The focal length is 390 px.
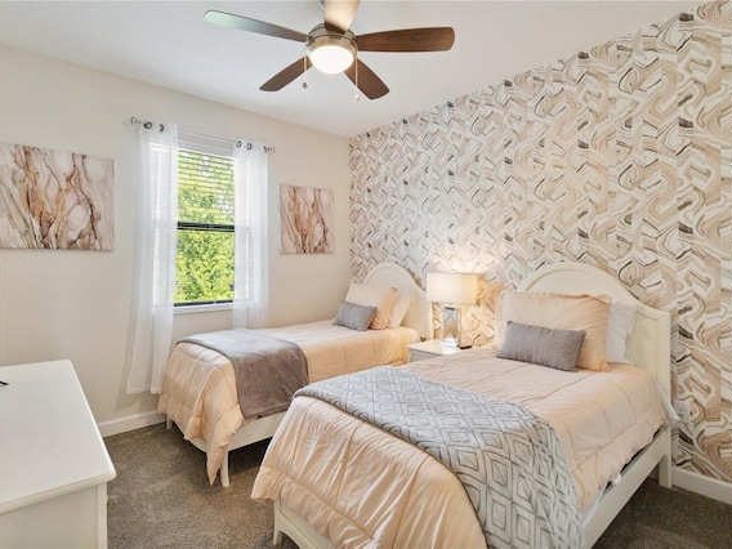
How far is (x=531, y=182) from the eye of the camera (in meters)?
2.98

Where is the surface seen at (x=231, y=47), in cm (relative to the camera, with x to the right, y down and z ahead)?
(-87, -147, 248)

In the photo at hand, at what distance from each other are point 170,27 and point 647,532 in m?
3.68

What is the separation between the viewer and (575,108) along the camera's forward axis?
9.03ft

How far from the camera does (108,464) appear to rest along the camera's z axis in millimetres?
999

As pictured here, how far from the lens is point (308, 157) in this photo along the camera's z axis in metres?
4.05

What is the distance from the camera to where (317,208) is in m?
4.10

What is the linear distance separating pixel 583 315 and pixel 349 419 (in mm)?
1630

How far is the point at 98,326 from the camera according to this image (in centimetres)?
278

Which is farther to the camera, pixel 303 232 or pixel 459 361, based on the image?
pixel 303 232

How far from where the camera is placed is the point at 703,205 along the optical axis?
2.29m

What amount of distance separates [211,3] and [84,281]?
6.66ft

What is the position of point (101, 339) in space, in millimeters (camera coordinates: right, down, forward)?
(-1952, 479, 2788)

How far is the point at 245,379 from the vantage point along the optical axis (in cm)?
235

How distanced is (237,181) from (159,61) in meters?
1.09

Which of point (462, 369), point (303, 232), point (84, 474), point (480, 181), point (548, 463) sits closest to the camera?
point (84, 474)

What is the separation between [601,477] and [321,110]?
331 cm

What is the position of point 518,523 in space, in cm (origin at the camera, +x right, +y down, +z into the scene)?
(46, 76, 122)

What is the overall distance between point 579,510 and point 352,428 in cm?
86

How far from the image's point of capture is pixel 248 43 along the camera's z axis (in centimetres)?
244

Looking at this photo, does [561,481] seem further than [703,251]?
No

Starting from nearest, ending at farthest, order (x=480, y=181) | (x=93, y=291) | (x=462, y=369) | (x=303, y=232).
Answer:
(x=462, y=369), (x=93, y=291), (x=480, y=181), (x=303, y=232)

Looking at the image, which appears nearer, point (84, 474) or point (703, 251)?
point (84, 474)
